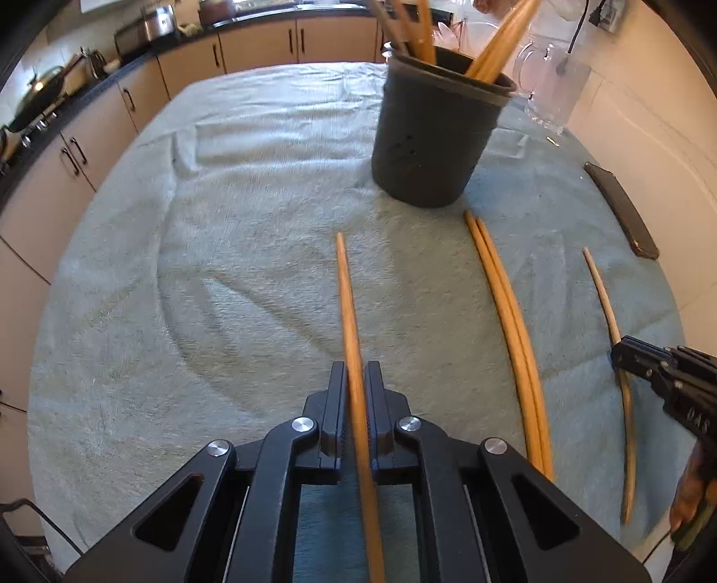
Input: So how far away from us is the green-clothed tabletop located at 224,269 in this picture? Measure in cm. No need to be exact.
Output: ~15 centimeters.
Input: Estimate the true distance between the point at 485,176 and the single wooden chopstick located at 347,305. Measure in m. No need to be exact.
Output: ~0.18 meters.
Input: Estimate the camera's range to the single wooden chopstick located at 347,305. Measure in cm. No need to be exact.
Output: ~14 centimeters.
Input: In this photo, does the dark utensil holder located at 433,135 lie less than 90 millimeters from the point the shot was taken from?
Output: No.
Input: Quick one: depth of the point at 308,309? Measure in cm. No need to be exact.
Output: ~14 centimeters.
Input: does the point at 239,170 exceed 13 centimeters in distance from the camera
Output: Yes.
